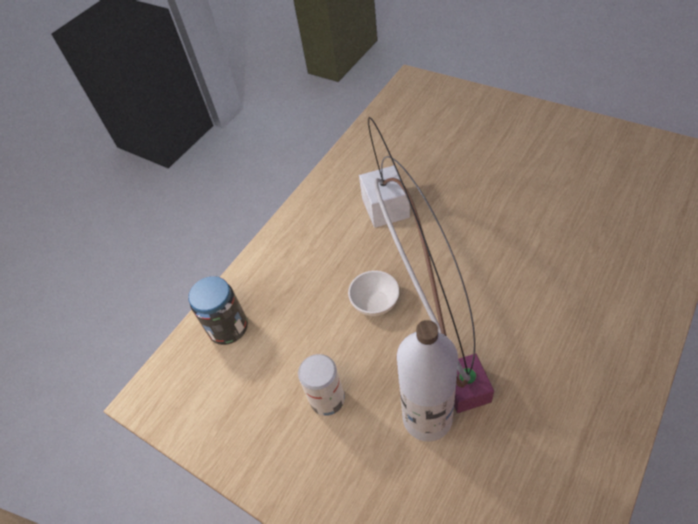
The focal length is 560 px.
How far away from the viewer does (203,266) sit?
220.9 cm

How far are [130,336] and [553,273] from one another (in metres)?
1.545

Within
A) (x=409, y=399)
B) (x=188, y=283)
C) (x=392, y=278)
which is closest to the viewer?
(x=409, y=399)

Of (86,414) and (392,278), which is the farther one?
(86,414)

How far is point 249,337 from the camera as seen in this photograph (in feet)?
3.715

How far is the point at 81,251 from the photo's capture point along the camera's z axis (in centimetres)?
233.2

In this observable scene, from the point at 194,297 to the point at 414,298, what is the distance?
438 millimetres

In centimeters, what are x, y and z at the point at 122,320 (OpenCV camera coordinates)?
(-85.4, 21.9, 209.7)

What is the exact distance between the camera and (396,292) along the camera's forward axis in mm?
1122

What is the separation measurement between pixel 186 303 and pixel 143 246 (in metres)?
0.380

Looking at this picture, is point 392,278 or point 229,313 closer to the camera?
point 229,313

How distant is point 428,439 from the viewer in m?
0.958

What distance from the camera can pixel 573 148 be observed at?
1.349 metres

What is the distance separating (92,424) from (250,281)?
1.031 m

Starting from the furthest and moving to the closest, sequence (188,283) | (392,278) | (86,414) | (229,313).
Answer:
1. (188,283)
2. (86,414)
3. (392,278)
4. (229,313)

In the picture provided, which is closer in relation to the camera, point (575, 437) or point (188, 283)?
point (575, 437)

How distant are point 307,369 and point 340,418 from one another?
135mm

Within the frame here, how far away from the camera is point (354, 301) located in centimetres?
113.3

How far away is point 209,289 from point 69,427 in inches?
45.75

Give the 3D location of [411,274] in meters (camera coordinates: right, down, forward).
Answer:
(0.113, 0.023, 1.003)

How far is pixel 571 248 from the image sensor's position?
117.4 cm

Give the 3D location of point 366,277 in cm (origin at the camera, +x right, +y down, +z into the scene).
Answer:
(3.7, 3.2, 115.3)

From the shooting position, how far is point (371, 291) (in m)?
1.161
